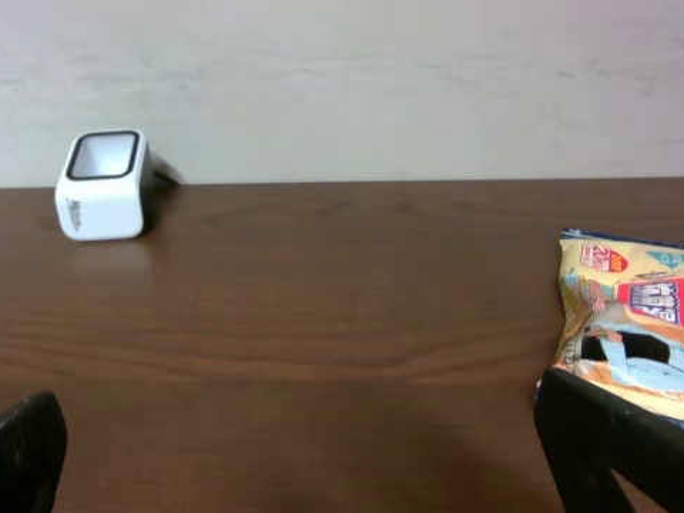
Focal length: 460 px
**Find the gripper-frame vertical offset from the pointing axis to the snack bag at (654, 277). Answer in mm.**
Down: 89 mm

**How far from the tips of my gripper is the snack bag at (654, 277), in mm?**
About 378 mm

